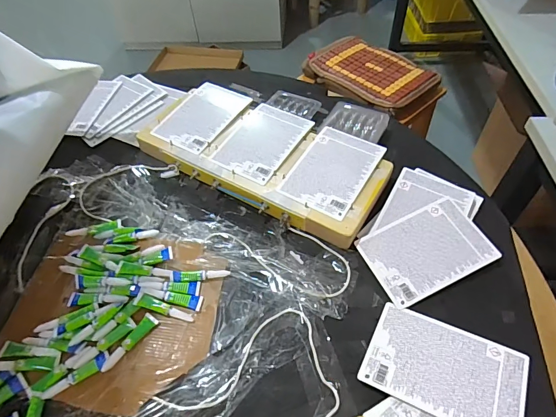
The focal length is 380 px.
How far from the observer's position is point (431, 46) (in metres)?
2.148

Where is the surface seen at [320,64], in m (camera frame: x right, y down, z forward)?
(0.128, -0.429, 1.128)

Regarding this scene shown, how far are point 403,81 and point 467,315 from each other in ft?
2.461

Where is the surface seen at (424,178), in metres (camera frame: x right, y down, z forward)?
(0.237, -0.048, 0.611)

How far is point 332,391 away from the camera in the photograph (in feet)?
1.458

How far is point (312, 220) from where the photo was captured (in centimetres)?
55.6

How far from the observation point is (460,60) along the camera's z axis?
2092mm

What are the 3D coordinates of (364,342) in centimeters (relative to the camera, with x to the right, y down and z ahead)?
(10.9, 16.8, 47.6)

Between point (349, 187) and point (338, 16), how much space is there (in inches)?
96.16

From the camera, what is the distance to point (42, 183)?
0.658 metres

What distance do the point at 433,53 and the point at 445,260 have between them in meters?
2.045

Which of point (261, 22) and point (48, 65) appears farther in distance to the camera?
point (261, 22)

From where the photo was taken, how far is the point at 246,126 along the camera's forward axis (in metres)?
0.675

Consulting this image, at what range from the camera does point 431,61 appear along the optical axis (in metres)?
2.249

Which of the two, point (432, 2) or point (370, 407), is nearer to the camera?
point (370, 407)

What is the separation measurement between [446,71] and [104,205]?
2.158m

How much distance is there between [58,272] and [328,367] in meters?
0.403

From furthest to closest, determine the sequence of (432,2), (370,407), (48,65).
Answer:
(432,2), (48,65), (370,407)

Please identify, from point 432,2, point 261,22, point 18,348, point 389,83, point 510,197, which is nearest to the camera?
point 18,348

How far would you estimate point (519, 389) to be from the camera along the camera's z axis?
416 mm

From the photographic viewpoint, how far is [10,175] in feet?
1.499

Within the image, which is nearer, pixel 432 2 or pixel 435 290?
pixel 435 290

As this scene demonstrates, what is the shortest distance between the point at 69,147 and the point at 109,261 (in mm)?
301
